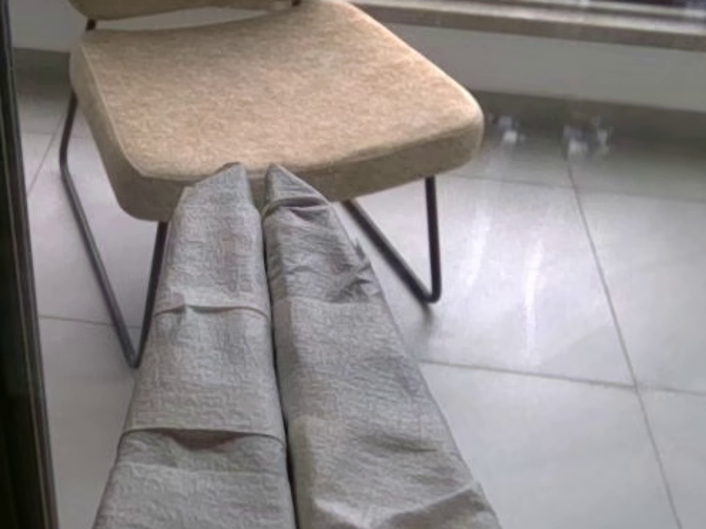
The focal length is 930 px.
farther from camera (the surface at (80, 444) vs the surface at (678, 77)): surface at (678, 77)
further back: the surface at (468, 354) or the surface at (675, 60): surface at (675, 60)
Euclidean distance the surface at (468, 354) to the surface at (508, 19) (m): 0.81
the surface at (129, 79)/the surface at (508, 19) closer to camera: surface at (129, 79)
